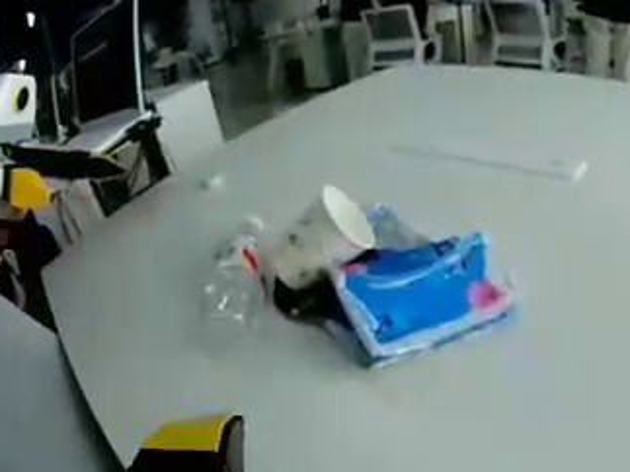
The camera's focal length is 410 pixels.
Of point x=225, y=437 and point x=379, y=16, the camera is closer to point x=225, y=437.
Looking through the camera, point x=398, y=38 is about 2.906 m away.
From the viewpoint of this photo, point x=463, y=16 is 3.220 m away.
Point x=398, y=209 has a depth from the camera of 0.497 m.
The depth of point x=541, y=207 is 0.420 m.
